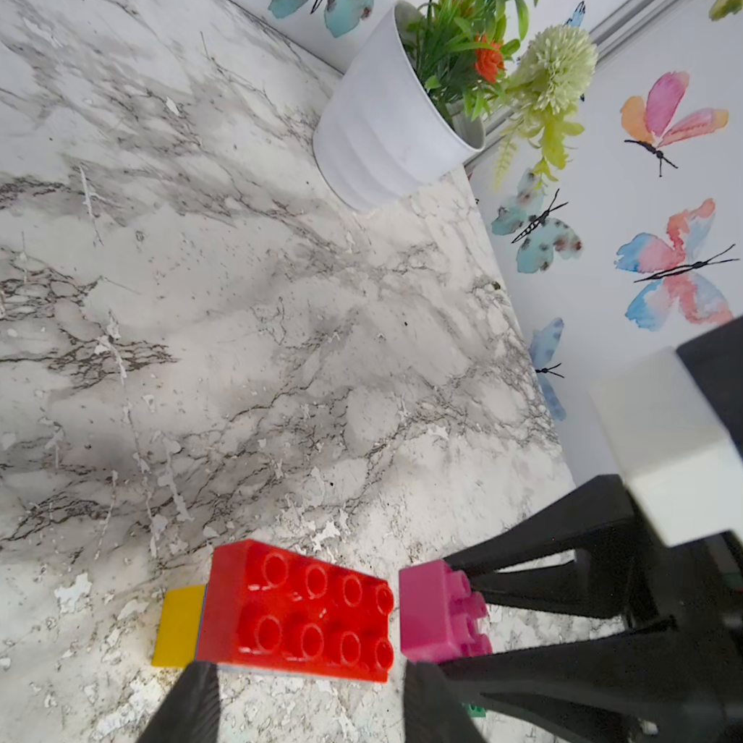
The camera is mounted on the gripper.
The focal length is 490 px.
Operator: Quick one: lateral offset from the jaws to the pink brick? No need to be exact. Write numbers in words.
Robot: Right: forty-five millimetres.
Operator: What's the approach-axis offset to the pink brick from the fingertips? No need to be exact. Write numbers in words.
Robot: Fifty-two millimetres.
